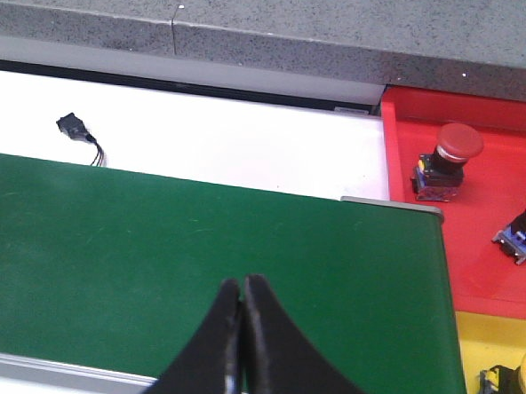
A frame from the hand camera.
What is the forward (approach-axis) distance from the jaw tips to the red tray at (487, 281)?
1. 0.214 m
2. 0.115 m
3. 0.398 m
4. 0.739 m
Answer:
1
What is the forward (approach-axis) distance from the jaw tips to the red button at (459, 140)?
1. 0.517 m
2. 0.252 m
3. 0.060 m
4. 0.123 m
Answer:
2
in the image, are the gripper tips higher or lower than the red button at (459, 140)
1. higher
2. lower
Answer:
2
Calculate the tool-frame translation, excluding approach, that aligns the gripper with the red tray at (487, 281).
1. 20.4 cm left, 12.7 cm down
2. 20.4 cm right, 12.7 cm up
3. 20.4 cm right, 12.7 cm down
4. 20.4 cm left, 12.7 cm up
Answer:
3
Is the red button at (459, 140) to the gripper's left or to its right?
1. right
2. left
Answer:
1
